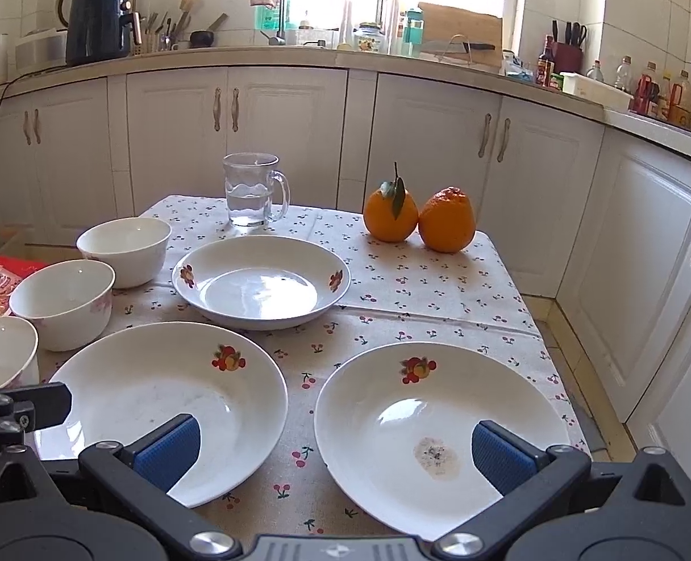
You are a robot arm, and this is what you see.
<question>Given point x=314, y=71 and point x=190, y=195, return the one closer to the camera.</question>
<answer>point x=314, y=71</answer>
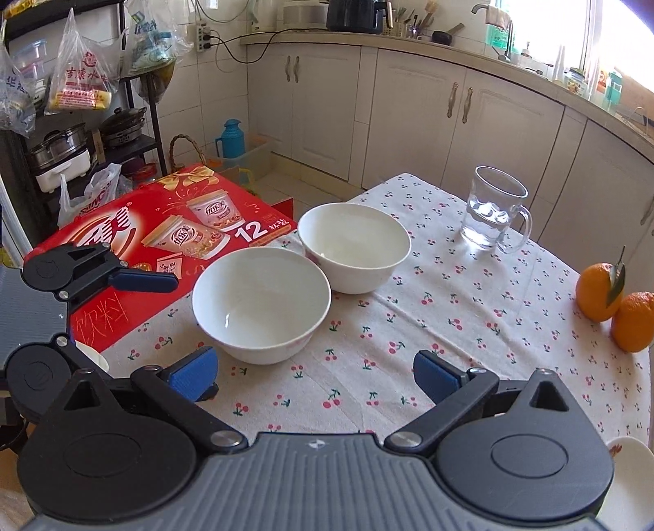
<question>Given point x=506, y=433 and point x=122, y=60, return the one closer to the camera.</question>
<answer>point x=506, y=433</answer>
